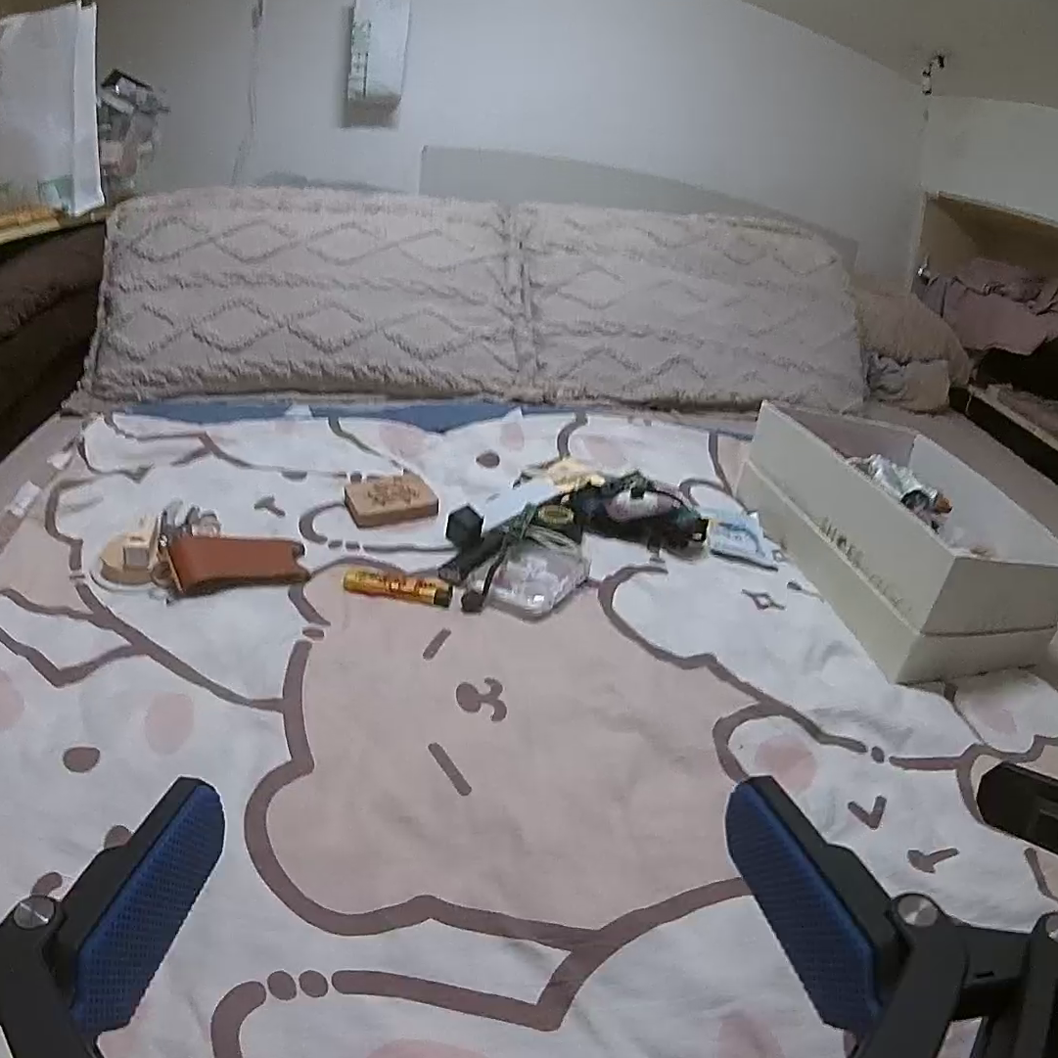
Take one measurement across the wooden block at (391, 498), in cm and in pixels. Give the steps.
Actual size ~ 7.8 cm
Edge pixels: (347, 506), (432, 492)
Size in the image = sqrt((432 - 347)**2 + (506 - 492)**2) = 86 px
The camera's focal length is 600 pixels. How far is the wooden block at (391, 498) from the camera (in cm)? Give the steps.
Distance from the camera = focal length * actual size / size in the image = 600 * 7.8 / 86 = 54.4 cm
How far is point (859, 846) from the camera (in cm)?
26.7
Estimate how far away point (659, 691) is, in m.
0.37
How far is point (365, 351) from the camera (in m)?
0.78
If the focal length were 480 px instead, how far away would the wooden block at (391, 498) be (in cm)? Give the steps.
Distance from the camera = focal length * actual size / size in the image = 480 * 7.8 / 86 = 43.5 cm
